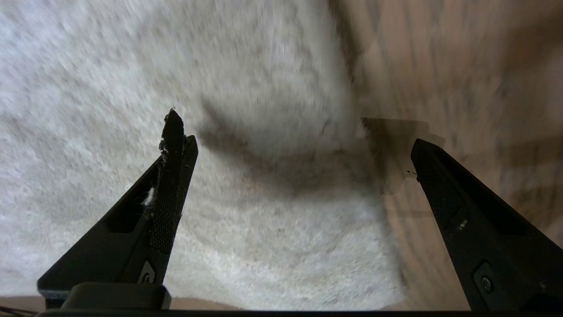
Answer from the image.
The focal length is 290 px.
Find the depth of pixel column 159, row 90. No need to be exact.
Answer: 0.15 m
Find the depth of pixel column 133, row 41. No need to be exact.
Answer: 0.13 m
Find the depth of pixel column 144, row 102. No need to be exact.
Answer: 0.16 m
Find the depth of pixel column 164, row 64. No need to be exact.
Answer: 0.14 m
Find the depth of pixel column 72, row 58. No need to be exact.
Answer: 0.14 m
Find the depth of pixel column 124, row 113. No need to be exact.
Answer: 0.16 m
